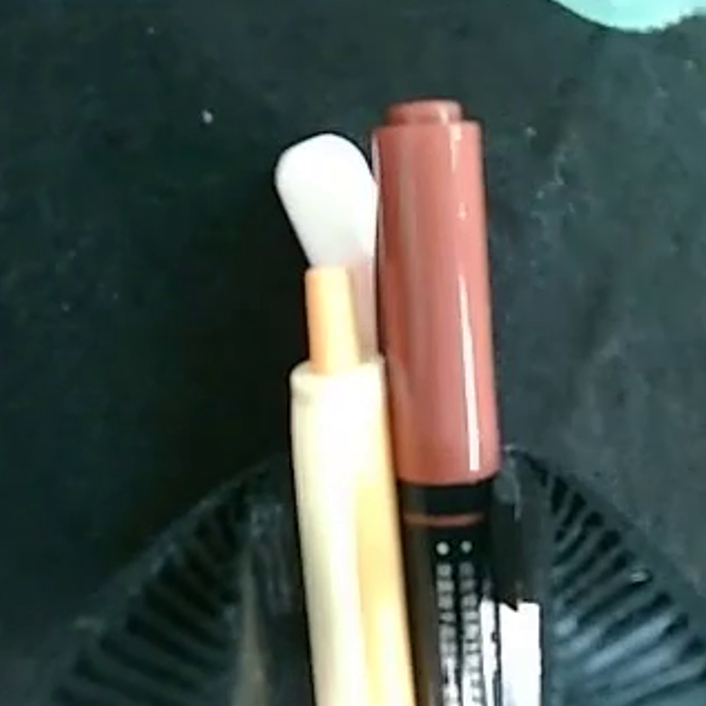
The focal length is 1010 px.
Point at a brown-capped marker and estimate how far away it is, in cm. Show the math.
Pixel: (435, 306)
Edges: (396, 484), (490, 479)
Span in the image = √((490 - 396)² + (484 - 479)²) = 94 px
True span ≈ 1.0 cm
Depth = focal length × true span / span in the image = 1010 × 1.0 / 94 = 10.7 cm
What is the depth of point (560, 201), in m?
0.167
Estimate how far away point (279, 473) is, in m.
0.120
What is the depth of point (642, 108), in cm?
17.6
